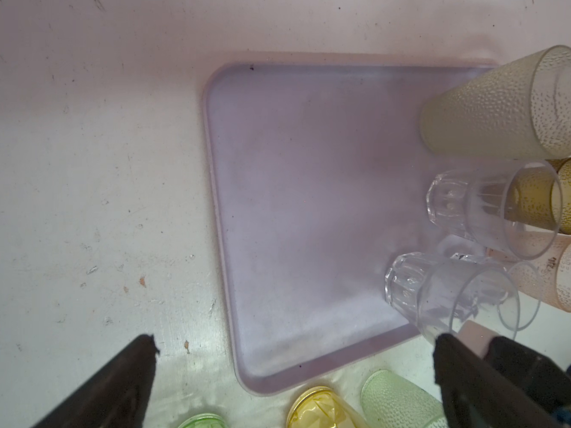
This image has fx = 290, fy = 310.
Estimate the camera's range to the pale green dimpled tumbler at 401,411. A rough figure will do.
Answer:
0.26 m.
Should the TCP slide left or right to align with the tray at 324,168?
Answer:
Right.
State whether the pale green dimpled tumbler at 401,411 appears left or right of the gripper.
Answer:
Right.
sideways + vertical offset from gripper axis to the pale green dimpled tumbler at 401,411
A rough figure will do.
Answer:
Right by 0.10 m; down by 0.19 m.
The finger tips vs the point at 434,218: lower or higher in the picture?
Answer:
Lower.
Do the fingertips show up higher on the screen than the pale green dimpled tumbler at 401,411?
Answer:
Yes.
